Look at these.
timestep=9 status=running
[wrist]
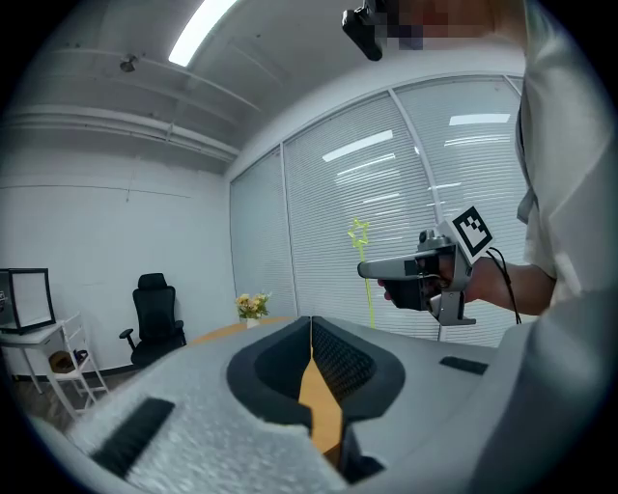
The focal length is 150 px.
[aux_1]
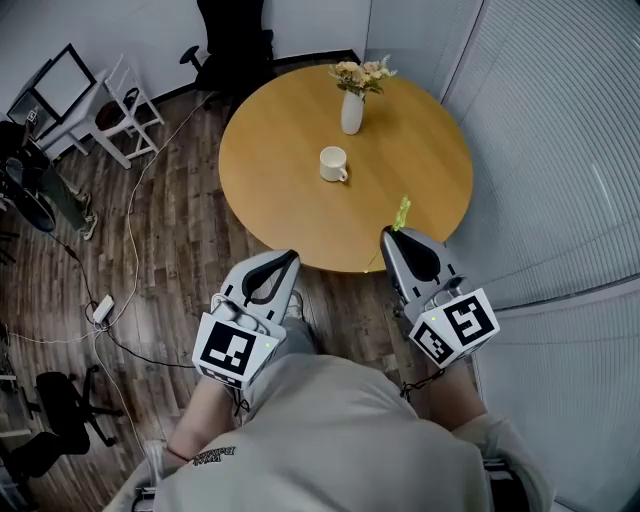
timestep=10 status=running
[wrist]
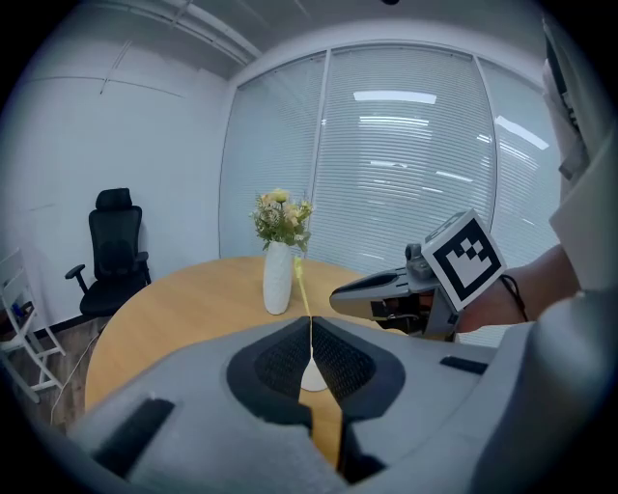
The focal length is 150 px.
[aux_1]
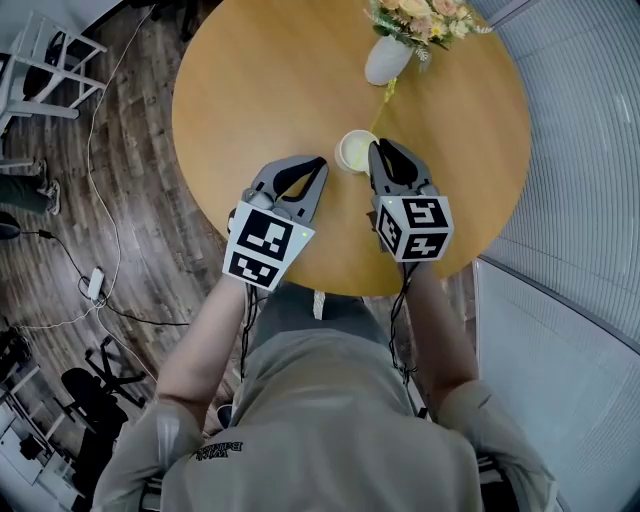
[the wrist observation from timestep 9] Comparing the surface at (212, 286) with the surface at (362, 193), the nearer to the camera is the surface at (362, 193).
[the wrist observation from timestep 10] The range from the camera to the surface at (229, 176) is 1.27 m.
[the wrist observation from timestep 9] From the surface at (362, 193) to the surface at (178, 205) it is 2.22 m.
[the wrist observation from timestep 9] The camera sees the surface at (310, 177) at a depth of 1.16 m.
